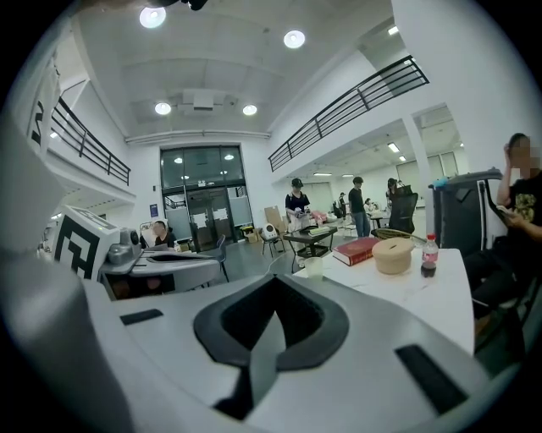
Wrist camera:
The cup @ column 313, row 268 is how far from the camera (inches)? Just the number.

18.9

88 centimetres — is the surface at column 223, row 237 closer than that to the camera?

no

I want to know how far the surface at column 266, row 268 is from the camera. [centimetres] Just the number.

240.1

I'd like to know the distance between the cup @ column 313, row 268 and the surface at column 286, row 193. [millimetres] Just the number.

6094

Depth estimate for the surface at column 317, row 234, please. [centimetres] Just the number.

158.3

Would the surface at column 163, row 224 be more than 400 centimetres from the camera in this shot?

no

